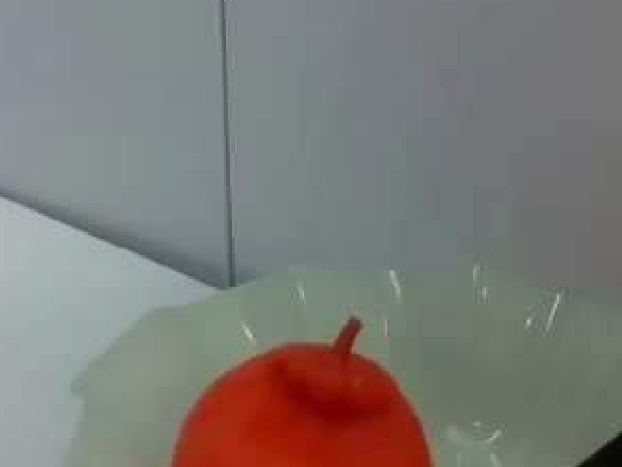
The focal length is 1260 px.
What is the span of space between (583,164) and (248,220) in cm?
20.1

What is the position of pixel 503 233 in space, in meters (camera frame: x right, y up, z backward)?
(0.079, 0.000, -0.522)

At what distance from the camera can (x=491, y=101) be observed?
51.0cm

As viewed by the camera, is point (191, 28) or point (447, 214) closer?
point (447, 214)

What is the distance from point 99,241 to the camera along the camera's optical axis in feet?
2.337

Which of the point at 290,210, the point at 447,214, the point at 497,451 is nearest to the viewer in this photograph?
the point at 497,451

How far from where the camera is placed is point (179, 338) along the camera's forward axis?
468mm

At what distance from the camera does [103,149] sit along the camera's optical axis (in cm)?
70.9

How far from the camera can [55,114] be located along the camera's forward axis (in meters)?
0.736

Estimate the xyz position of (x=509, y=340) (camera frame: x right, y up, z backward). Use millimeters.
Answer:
(77, -41, -491)

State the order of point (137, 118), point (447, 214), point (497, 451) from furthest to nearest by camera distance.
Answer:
point (137, 118) > point (447, 214) > point (497, 451)

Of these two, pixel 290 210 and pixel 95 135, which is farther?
pixel 95 135

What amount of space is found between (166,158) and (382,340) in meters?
0.215

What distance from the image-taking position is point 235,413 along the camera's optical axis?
0.391 metres

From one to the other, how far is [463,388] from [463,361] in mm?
11

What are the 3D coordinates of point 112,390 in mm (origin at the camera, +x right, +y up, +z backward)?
(-68, -54, -429)

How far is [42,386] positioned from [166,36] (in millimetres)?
199

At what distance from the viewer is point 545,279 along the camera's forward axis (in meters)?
0.511

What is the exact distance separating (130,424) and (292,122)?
21.3cm

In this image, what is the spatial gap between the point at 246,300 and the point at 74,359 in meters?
0.117

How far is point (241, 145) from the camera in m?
0.624

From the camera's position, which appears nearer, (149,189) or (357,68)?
(357,68)

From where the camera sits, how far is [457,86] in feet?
1.705
